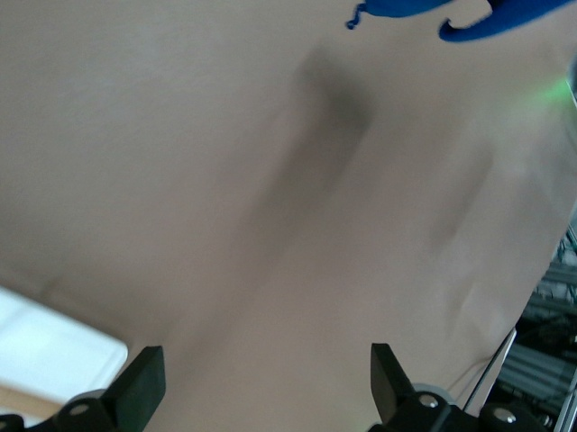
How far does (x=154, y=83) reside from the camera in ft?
1.169

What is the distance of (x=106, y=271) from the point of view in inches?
13.64

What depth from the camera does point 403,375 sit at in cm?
12.2

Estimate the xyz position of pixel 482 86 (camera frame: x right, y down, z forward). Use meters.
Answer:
(0.348, -0.243, 0.630)

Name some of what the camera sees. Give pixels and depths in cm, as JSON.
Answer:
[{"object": "rack", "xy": [45, 346], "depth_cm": 31.8}]

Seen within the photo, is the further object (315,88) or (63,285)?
(315,88)

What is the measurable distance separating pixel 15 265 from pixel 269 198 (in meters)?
0.259

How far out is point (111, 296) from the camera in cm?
35.0

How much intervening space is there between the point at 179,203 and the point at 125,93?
12.2 centimetres

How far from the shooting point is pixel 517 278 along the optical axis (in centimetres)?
73.7

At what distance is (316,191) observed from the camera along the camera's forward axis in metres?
0.466

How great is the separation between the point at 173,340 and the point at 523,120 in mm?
761

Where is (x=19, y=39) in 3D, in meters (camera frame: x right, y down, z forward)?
(-0.235, -0.156, 0.300)

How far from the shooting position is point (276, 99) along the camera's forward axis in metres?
0.427

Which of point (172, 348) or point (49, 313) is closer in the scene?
point (49, 313)

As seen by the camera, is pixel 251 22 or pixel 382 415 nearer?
pixel 382 415

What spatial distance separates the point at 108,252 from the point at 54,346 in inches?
3.78

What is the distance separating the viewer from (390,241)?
1.774ft
